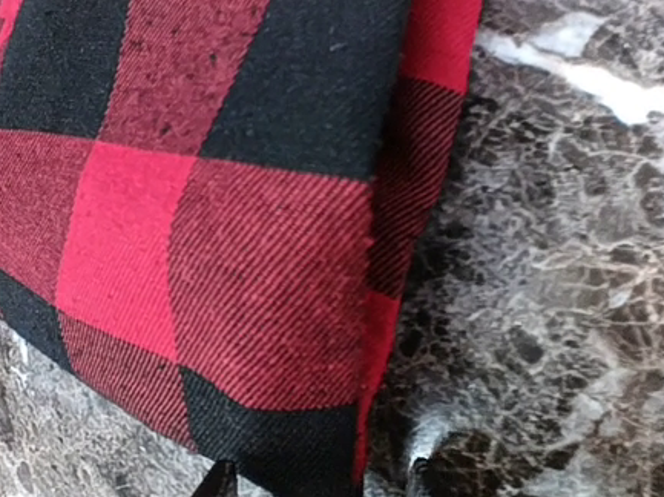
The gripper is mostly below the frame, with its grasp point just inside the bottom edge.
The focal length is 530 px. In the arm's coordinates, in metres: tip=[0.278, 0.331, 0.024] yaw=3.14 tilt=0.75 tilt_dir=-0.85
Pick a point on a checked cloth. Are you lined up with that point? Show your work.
Checked cloth: at (209, 65)
Spot straight below the gripper: (322, 482)
Gap right in the image: about -0.013 m
Gap up in the image: about 0.080 m
Image right, in the arm's axes = (cos(yaw), sin(yaw)) = (cos(3.14), sin(3.14)) = (-1.000, 0.002)
Image up, in the arm's axes = (-sin(yaw), cos(yaw)) = (-0.002, -1.000)
Move = gap right * image right + gap up * image up = -0.013 * (-1.000, 0.002) + 0.080 * (-0.002, -1.000) = (0.013, -0.080) m
Target = tip + move = (0.278, 0.331) + (0.013, -0.080) = (0.291, 0.251) m
Length of the move = sqrt(0.013^2 + (-0.080)^2) = 0.081 m
Lined up (within 0.02 m)? 0.081 >= 0.02, so no
